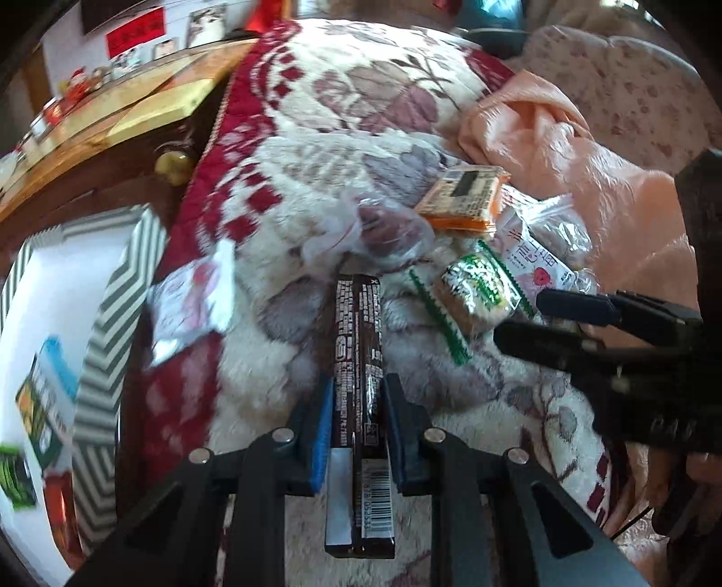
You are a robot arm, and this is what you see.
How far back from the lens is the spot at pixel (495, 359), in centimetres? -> It's 14.8 cm away.
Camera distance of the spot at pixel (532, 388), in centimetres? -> It's about 15.8 cm away.
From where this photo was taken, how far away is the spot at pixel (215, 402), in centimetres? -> 12.8 cm or so.
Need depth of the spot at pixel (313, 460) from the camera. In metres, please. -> Roughly 0.071 m.
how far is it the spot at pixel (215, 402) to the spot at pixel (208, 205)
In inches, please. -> About 6.4 in.
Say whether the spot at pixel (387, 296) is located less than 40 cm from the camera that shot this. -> yes
